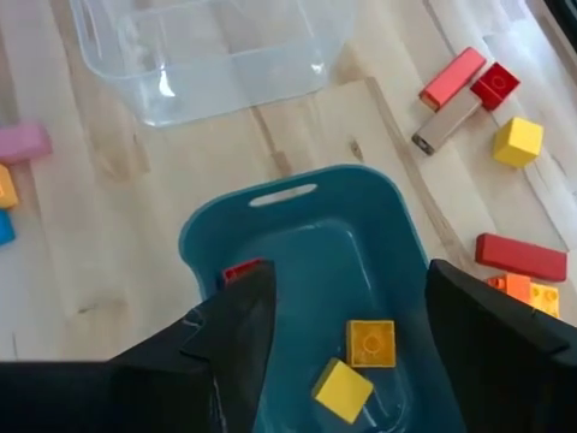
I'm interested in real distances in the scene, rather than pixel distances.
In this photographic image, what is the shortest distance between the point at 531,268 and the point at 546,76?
214 mm

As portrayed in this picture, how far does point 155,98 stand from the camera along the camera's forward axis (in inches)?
11.84

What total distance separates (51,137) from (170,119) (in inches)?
3.84

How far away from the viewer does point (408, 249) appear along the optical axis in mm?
257

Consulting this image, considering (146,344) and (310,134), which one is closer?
(146,344)

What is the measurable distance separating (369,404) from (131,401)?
286mm

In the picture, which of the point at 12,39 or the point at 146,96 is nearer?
the point at 146,96

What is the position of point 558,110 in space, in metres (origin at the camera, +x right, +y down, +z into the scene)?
(0.274, -0.108, 0.371)

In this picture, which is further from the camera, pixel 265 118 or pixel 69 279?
pixel 265 118

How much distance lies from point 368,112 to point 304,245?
142 mm

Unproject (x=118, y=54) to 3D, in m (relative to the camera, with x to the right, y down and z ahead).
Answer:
(-0.152, -0.146, 0.363)

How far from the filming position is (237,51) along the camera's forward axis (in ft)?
1.213

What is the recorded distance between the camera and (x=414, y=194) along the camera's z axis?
34.0 cm

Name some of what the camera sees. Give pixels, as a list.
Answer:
- teal tray (289, 193)

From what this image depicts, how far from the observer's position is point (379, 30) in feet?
1.270

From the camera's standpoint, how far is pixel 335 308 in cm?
30.6

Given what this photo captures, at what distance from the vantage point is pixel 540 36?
395 mm

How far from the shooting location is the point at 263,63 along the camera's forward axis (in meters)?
0.294
